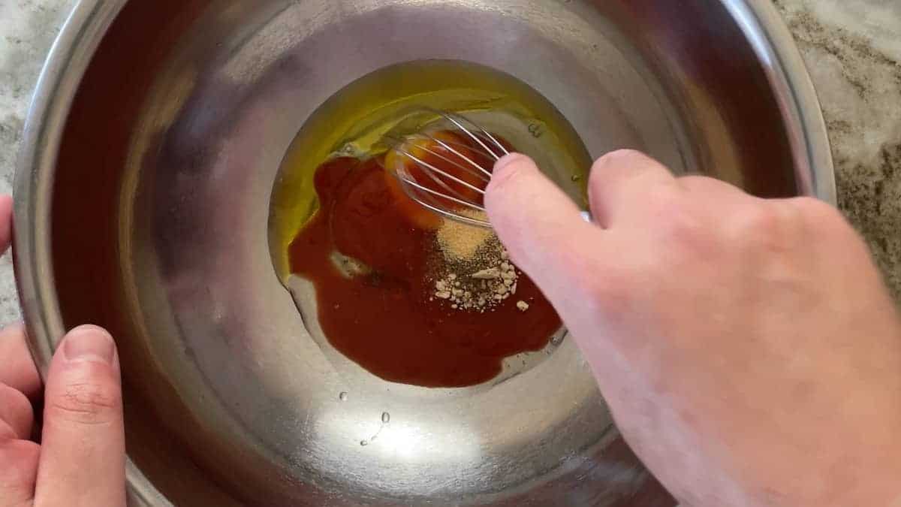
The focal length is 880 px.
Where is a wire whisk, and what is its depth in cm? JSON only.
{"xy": [449, 167], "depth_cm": 29.3}
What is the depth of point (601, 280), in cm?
17.3
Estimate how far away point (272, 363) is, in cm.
28.4
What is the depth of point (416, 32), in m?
0.30
